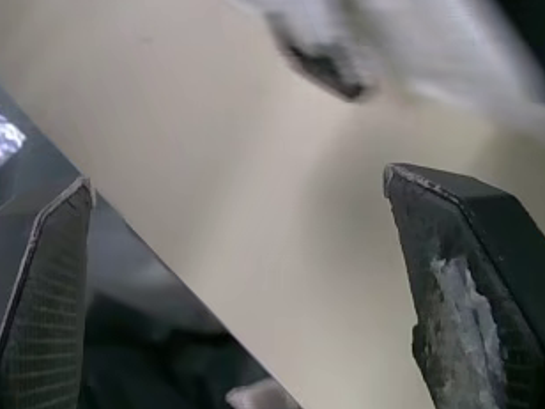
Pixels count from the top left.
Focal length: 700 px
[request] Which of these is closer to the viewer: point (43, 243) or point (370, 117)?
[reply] point (43, 243)
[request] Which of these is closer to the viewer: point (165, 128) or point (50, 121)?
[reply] point (165, 128)
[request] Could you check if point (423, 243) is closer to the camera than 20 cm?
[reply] Yep
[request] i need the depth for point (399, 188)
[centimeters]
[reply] 11.3
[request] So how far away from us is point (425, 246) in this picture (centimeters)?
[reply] 9.5
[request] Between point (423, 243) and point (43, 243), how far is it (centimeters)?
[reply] 5.0
